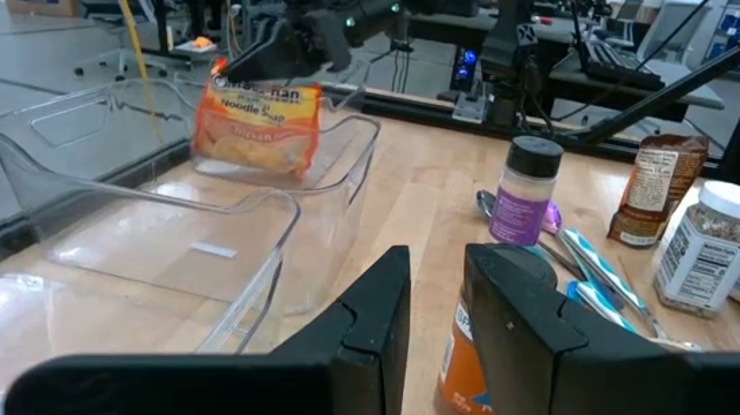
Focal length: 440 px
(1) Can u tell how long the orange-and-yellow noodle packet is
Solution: 125 mm
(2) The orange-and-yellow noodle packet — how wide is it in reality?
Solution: 80 mm
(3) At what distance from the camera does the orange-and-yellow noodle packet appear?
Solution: 428 mm
